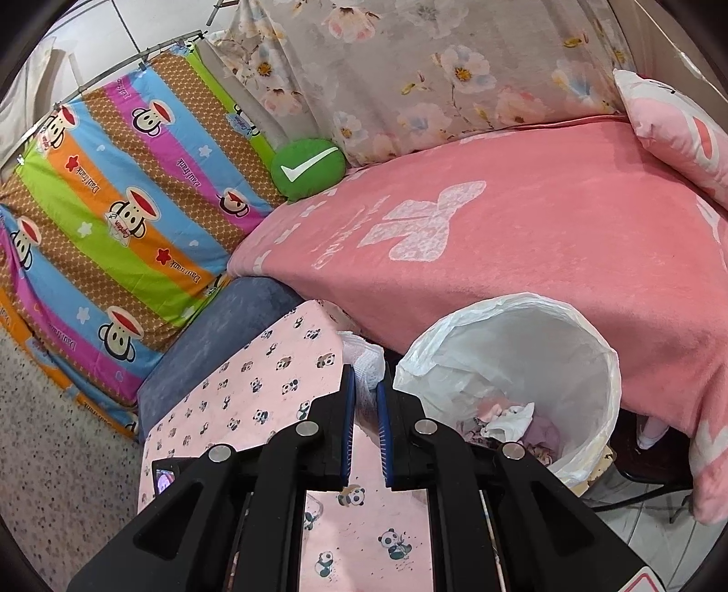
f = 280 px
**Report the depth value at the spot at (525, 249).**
roughly 0.333 meters

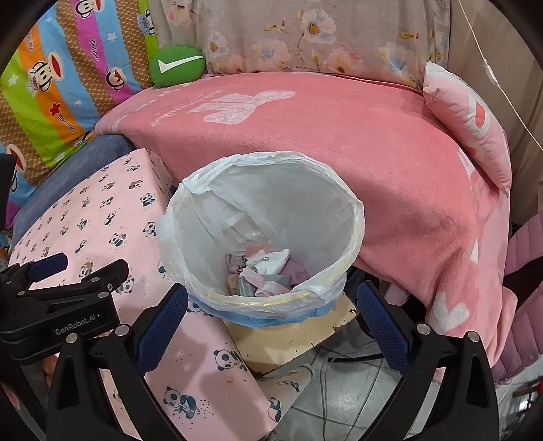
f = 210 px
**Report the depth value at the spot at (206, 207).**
roughly 0.316 meters

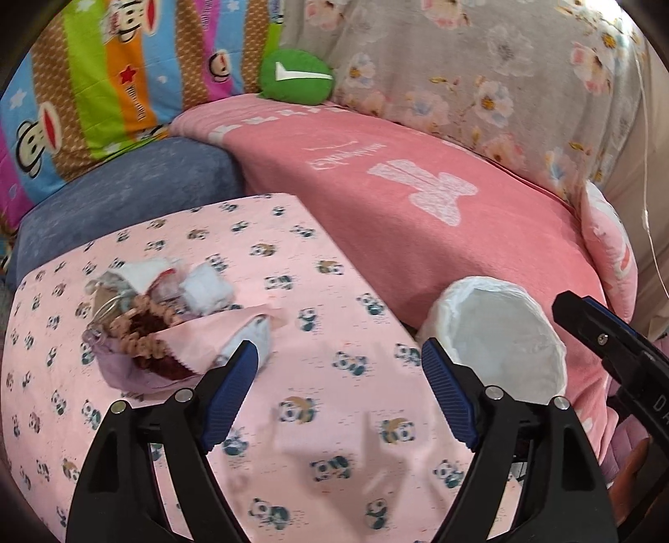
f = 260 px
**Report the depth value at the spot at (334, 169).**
roughly 0.481 meters

